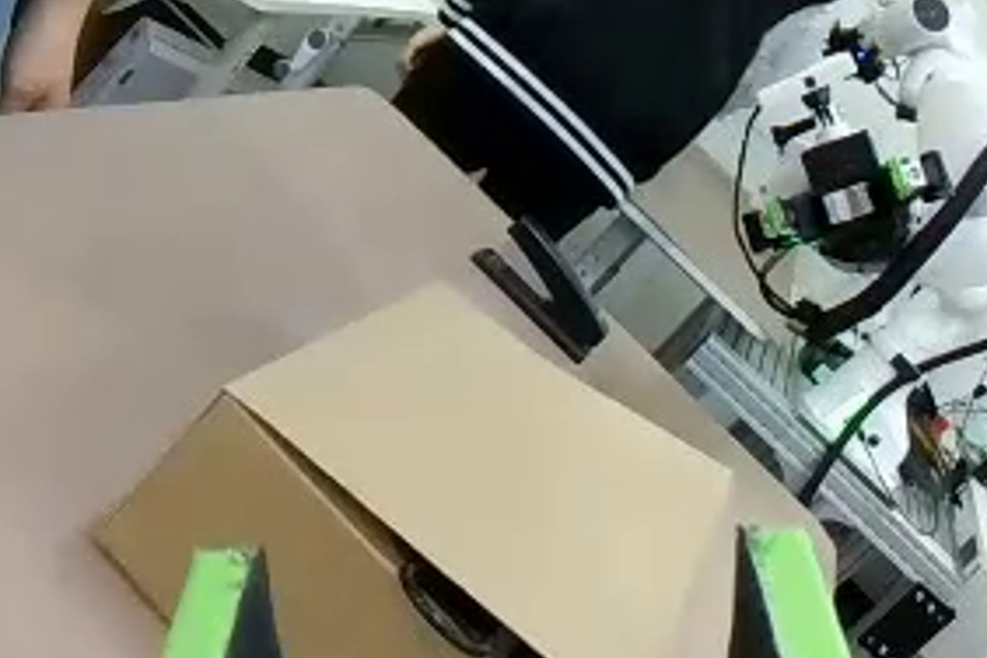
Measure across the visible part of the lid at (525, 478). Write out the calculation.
Real size: about 18.9 cm
Opposite edges: (339, 333), (685, 602)
Size in pixels = sqrt((685 - 339)^2 + (602 - 333)^2) = 438 px
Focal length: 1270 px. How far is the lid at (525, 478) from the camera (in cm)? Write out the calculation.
Depth = focal length * real size / size in pixels = 1270 * 18.9 / 438 = 54.8 cm
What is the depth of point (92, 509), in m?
0.468
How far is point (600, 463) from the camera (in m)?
0.588
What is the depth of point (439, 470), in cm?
47.9
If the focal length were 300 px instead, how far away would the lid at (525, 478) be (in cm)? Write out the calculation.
Depth = focal length * real size / size in pixels = 300 * 18.9 / 438 = 12.9 cm
